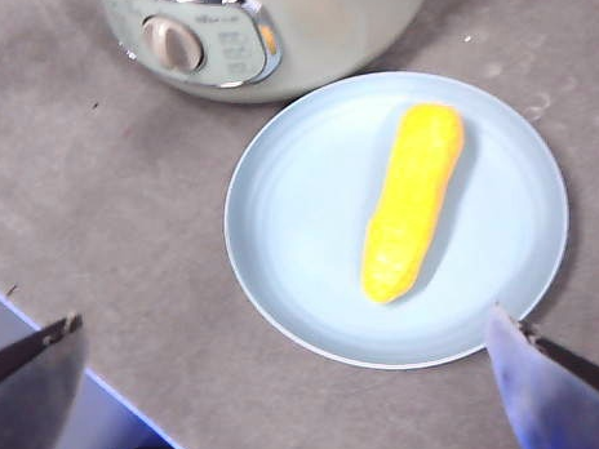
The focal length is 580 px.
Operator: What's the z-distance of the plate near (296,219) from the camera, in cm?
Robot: 37 centimetres.
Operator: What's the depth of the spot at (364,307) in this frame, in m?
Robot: 0.34 metres.
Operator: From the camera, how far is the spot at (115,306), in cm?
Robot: 37 centimetres.
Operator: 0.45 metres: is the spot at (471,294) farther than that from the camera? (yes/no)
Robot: No.
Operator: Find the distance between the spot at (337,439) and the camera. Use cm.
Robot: 31 centimetres.
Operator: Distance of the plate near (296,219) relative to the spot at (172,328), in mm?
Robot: 103 millimetres.
